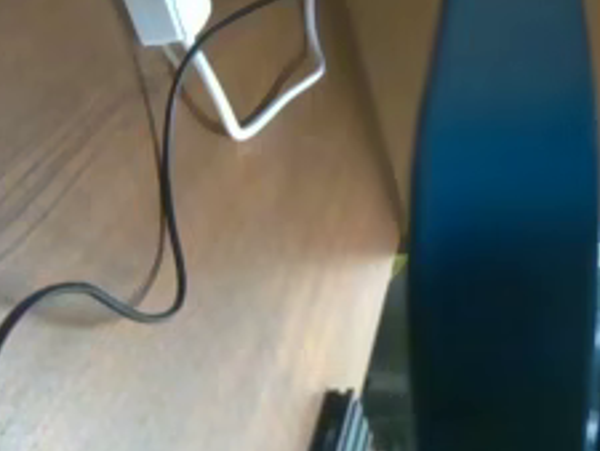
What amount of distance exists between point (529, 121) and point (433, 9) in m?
0.87

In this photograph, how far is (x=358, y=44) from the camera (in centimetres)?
93.7

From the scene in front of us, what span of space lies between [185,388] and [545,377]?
49.4 cm

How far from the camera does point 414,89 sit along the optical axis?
95.1 centimetres

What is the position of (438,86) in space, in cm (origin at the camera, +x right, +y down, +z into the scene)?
(1.0, -1.0, 6.0)

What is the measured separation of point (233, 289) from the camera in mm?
604

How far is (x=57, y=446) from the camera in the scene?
42.5 cm

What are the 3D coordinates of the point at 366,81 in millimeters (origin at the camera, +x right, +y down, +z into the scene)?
(75, -158, 960)

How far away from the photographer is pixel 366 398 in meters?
0.80

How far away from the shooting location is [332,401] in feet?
2.45

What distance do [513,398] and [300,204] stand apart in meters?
0.68

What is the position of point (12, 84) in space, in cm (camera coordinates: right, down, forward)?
(-12.3, -6.3, 42.4)

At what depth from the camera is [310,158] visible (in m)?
0.76

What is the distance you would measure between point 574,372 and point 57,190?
1.350 feet

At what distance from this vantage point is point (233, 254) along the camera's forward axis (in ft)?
2.00

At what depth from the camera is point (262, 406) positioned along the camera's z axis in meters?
0.63

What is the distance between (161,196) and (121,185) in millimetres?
40
